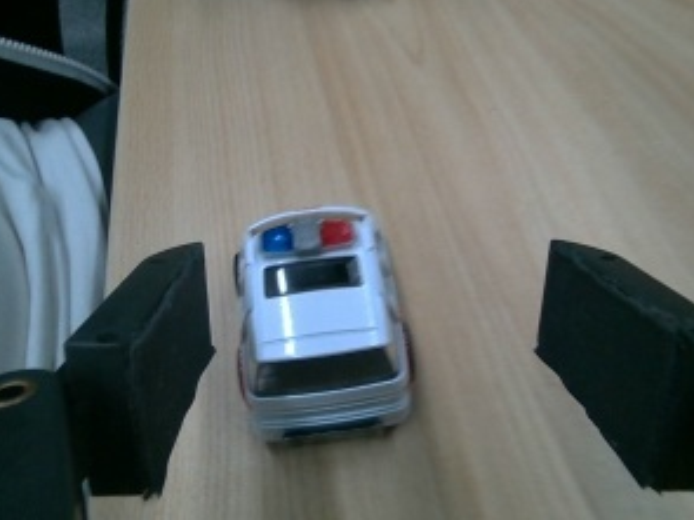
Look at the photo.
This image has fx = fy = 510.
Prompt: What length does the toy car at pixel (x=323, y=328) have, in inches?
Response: close to 2 inches

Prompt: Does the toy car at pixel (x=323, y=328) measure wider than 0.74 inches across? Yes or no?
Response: yes

